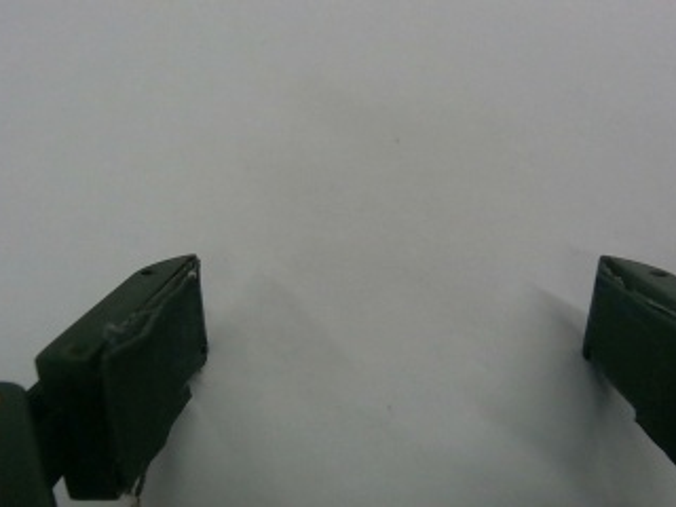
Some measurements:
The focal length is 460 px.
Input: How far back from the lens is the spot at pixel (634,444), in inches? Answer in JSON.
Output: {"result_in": 3.8}
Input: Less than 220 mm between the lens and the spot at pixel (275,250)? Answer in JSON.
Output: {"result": true}
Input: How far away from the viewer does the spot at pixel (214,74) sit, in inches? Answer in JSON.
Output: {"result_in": 5.9}
